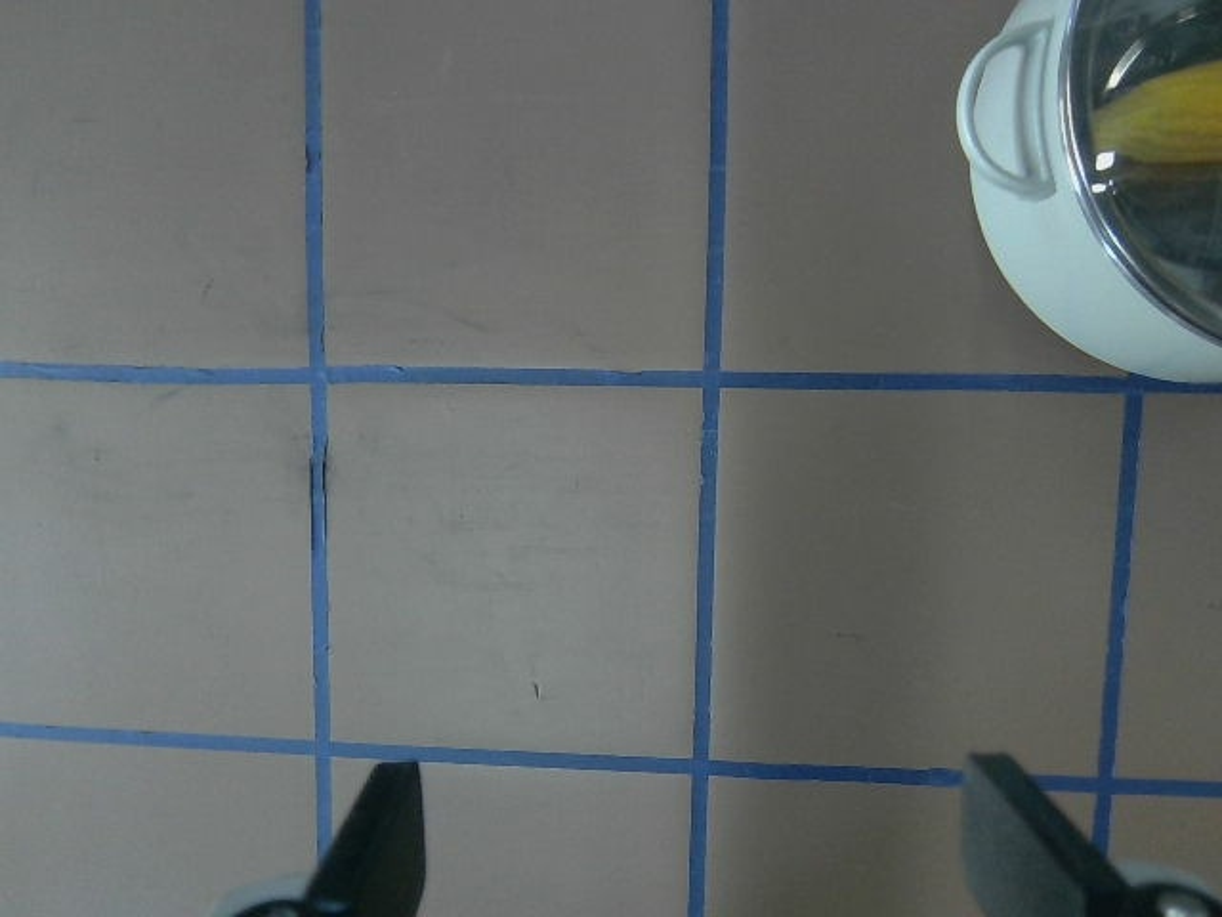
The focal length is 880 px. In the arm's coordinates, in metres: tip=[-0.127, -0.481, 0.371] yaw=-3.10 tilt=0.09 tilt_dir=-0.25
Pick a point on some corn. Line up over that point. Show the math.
Corn: at (1169, 119)
Where the gripper would land: (693, 508)
Error right in the image ≈ 0.221 m
Error up in the image ≈ 0.193 m
Image right, in the arm's axes = (cos(yaw), sin(yaw)) = (cos(-3.10), sin(-3.10)) = (-0.999, -0.042)
Image up, in the arm's axes = (-sin(yaw), cos(yaw)) = (0.042, -0.999)
Move = error right * image right + error up * image up = 0.221 * (-0.999, -0.042) + 0.193 * (0.042, -0.999) = (-0.213, -0.202) m
Goal = tip + move = (-0.127, -0.481) + (-0.213, -0.202) = (-0.340, -0.683) m
Distance to move = sqrt((-0.213)^2 + (-0.202)^2) = 0.294 m
Lined up already (within 0.02 m)? 0.294 >= 0.02, so no
